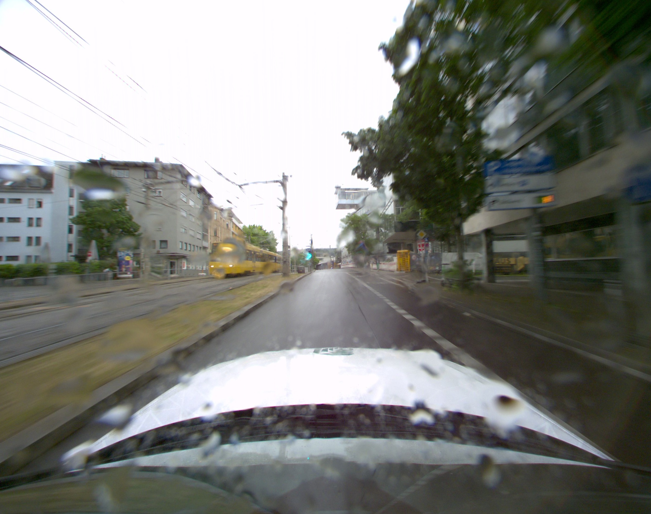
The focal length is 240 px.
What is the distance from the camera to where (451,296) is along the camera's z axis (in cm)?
908

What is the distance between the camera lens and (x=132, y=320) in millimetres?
5555

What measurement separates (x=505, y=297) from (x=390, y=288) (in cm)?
563

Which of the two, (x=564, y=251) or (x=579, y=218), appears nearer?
(x=579, y=218)

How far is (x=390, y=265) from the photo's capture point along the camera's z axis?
93.8 feet

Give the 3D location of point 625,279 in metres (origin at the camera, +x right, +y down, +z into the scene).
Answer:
(8.26, 0.66, 6.82)

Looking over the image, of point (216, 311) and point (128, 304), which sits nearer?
point (216, 311)

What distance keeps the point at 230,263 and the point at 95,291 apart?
1043cm

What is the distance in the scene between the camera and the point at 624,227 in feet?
22.2

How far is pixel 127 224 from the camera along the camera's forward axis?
32064 millimetres

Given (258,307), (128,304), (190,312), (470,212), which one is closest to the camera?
(190,312)

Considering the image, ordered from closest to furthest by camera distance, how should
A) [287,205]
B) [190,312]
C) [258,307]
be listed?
[190,312], [258,307], [287,205]

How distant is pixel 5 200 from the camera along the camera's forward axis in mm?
35454

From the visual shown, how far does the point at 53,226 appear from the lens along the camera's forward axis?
34.8 meters

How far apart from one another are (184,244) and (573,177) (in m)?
46.7

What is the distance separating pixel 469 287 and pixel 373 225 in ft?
129

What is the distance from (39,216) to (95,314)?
4520cm

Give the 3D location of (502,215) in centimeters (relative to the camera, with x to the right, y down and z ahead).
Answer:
(833, -192, 1180)

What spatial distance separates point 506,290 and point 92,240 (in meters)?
45.9

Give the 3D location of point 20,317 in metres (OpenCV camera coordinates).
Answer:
(-9.05, 1.77, 7.12)

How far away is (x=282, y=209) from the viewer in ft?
59.1

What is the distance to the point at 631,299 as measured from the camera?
6.60m
